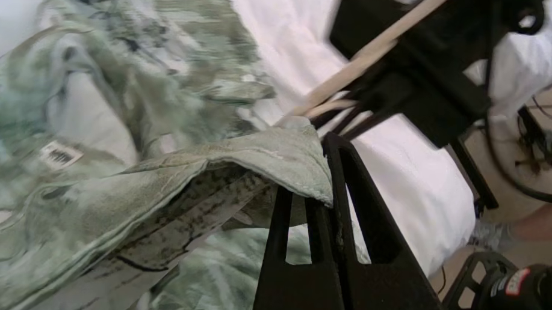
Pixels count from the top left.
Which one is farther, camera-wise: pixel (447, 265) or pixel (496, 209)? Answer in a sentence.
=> The more distant is pixel (496, 209).
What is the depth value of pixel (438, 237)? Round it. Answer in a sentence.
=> It's about 20 in away.
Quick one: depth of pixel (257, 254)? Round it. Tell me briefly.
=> 15 in from the camera.
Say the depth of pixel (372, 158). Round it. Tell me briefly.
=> 19 in from the camera.
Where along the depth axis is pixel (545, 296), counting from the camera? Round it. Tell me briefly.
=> Maybe 16 in.
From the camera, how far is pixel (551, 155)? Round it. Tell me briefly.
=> Roughly 62 in.
